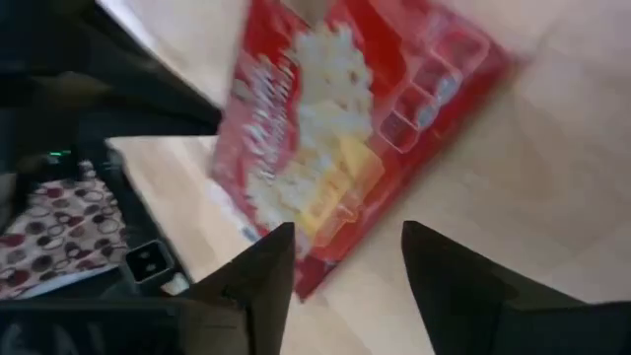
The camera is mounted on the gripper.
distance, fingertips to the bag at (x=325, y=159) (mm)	38
